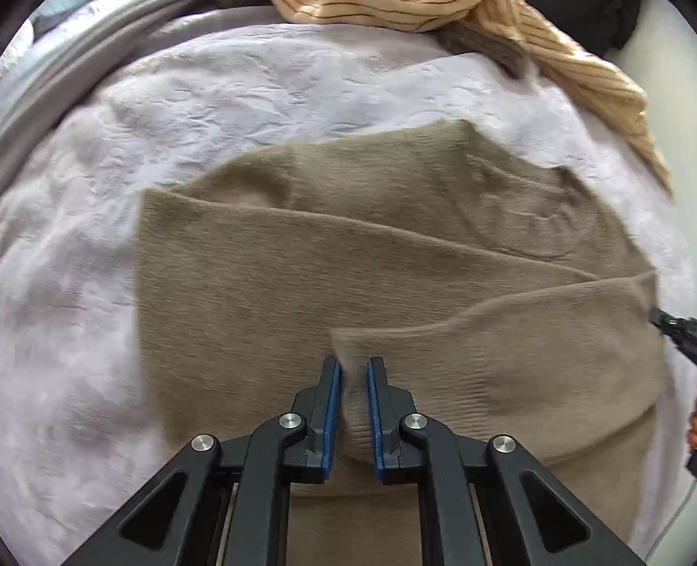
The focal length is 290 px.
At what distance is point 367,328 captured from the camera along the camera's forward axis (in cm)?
13.6

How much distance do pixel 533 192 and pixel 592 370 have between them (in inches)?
5.68

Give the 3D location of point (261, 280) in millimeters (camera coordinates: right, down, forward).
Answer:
(-43, -1, 138)

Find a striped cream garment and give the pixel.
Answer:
(444,9)

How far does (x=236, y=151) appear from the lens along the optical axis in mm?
182

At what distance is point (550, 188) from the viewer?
0.626 feet

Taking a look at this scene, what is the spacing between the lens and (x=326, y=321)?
13.7cm

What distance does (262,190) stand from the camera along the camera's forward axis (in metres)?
0.159

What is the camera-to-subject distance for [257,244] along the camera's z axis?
5.53 inches

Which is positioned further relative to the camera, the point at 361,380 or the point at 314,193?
the point at 314,193

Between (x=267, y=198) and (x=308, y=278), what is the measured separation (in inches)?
2.26

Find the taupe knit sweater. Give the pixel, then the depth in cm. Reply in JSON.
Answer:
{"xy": [375, 253], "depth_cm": 14.7}

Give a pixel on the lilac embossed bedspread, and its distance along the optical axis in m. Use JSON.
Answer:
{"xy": [236, 101], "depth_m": 0.195}

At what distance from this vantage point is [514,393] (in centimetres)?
13.0

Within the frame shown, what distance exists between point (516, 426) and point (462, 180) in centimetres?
15.7

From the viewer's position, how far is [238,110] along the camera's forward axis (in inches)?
7.59

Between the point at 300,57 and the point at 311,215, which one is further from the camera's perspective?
the point at 300,57

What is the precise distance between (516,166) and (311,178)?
16.5 cm

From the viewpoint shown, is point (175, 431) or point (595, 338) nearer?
point (175, 431)

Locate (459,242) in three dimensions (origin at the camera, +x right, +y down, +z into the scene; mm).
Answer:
(68, -25, 164)
